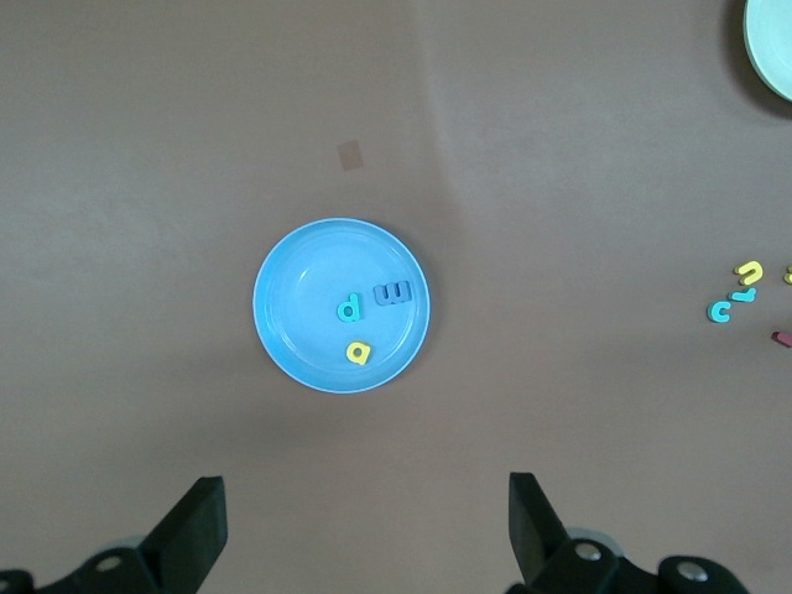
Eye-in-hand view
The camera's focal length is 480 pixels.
Reaching the blue plate located at (342, 290) means the fingers travel 5.7cm to the left, 4.2cm up and 39.2cm forward.
